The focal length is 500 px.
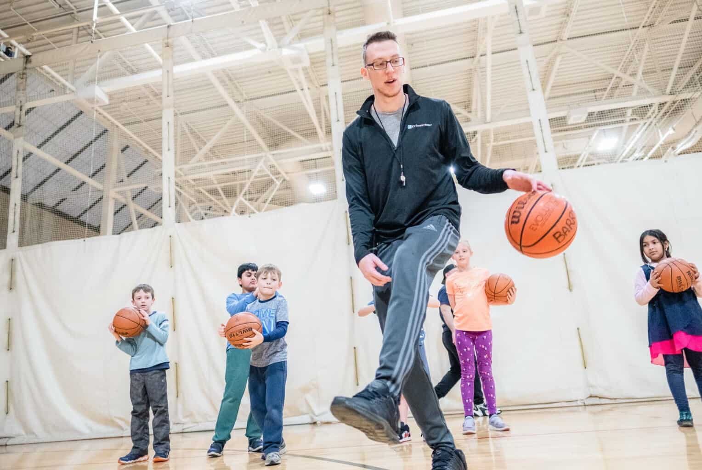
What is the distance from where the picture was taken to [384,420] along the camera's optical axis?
131 centimetres

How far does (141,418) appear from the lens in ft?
11.6

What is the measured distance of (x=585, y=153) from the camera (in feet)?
18.7

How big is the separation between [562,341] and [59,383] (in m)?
5.38

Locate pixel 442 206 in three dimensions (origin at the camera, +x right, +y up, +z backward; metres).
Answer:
(0.33, 0.10, -1.79)

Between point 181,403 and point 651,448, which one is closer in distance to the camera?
point 651,448

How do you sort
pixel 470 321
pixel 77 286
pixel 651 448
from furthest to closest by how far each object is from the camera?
pixel 77 286, pixel 470 321, pixel 651 448

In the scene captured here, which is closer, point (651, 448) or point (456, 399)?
point (651, 448)

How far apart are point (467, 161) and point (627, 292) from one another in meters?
3.76

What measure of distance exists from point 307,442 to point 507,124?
5462mm

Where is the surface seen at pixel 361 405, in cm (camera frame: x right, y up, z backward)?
(3, -44, -129)

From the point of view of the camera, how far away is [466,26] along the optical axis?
694 cm

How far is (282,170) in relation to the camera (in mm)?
5883

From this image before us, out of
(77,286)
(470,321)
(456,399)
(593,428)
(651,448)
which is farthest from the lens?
(77,286)

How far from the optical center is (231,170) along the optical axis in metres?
6.76

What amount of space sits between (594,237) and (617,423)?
2.21 meters

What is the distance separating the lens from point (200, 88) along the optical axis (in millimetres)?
7051

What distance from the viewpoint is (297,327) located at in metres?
5.23

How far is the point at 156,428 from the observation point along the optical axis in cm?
347

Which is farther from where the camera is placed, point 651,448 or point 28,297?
point 28,297

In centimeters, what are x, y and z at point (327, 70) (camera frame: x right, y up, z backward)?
(-27, 191, -585)

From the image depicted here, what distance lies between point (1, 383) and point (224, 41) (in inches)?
195

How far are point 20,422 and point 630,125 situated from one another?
773cm
